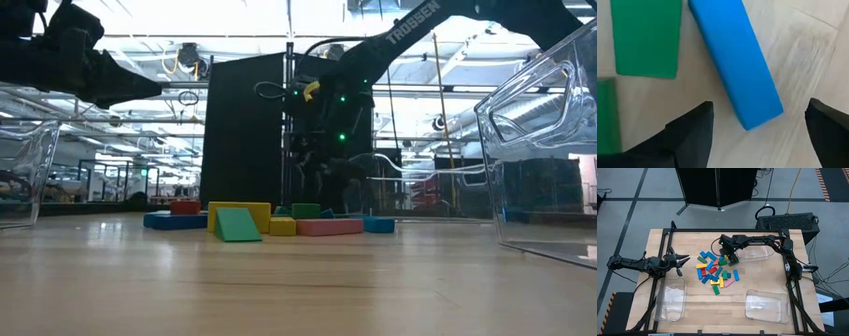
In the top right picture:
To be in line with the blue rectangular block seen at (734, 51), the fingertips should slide 0.013 m left.
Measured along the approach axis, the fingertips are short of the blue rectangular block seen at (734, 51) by 0.008 m.
